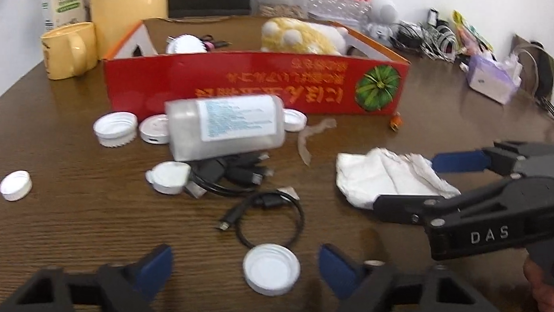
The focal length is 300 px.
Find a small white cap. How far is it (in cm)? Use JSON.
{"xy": [271, 268], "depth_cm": 15.8}
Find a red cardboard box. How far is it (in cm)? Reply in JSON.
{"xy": [309, 83], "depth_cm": 28.8}
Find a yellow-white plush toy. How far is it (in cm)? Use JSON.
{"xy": [282, 34], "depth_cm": 29.4}
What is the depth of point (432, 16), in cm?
66.2
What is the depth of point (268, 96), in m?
0.216
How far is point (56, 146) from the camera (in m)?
0.256
